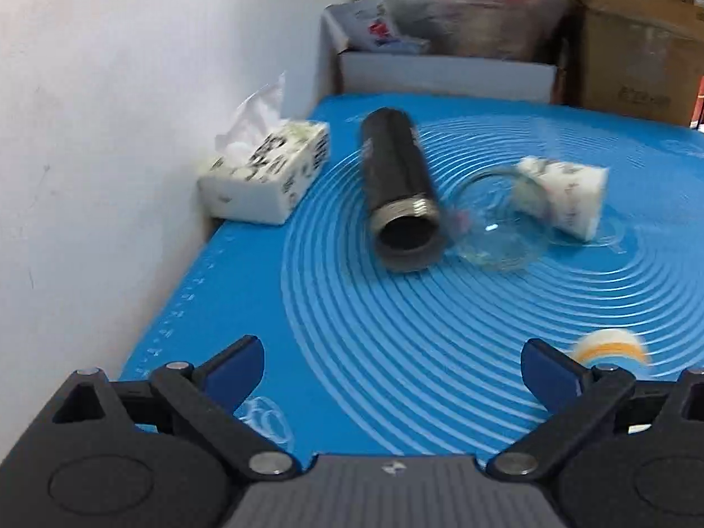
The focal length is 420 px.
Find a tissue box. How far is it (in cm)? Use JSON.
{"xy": [267, 177], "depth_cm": 35.7}
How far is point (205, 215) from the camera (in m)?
0.388
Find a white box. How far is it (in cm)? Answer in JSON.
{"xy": [445, 71], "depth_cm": 64.0}
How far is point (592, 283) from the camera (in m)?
0.317
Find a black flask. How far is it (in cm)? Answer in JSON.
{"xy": [398, 194], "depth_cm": 31.2}
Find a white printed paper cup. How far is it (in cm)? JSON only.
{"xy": [563, 200], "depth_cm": 33.8}
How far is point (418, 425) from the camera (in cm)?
23.0
